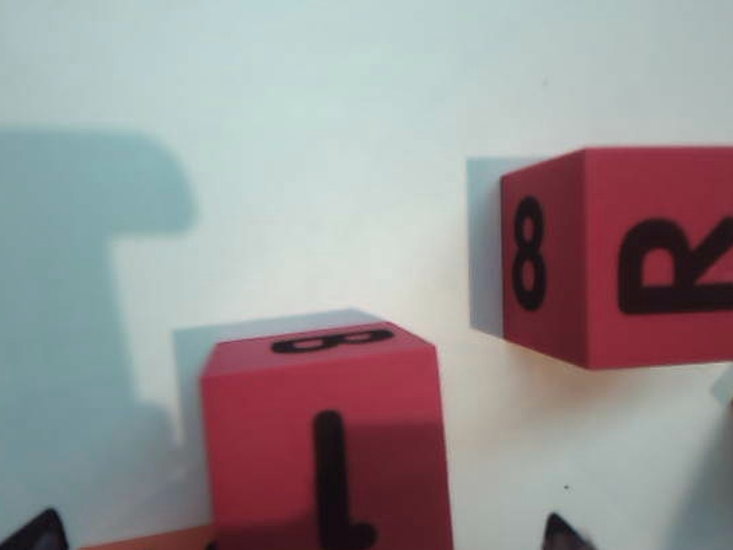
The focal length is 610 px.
Input: Distance of point (436, 303) from the lens?
(A) 37.3cm
(B) 75.5cm
(C) 18.5cm
(D) 9.1cm
Output: C
Input: Which is the closer of the two, point (418, 35) or point (577, 189)?
(A) point (418, 35)
(B) point (577, 189)
Output: B
Input: distance from camera to point (218, 332)?
(A) 27.6cm
(B) 17.5cm
(C) 11.1cm
(D) 7.0cm
Output: B
Input: Point (270, 506) — depth?
(A) 12.7cm
(B) 3.0cm
(C) 1.5cm
(D) 6.2cm
Output: A
Input: I wonder if point (384, 443) is further away from the camera than point (630, 462).
(A) Yes
(B) No
Output: B
